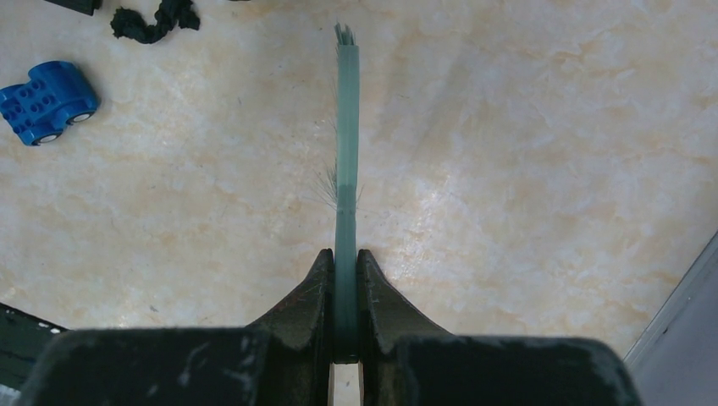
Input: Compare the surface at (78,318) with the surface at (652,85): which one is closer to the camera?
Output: surface at (652,85)
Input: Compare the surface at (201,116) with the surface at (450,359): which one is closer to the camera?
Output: surface at (450,359)
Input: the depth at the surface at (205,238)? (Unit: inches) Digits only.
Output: 16.8
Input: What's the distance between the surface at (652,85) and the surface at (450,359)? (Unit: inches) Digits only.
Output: 17.5
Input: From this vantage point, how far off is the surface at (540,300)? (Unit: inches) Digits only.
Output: 16.6
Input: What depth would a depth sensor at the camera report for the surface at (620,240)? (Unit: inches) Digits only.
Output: 15.7
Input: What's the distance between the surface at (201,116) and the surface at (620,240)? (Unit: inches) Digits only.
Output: 18.7
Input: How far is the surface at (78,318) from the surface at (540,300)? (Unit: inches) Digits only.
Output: 22.6
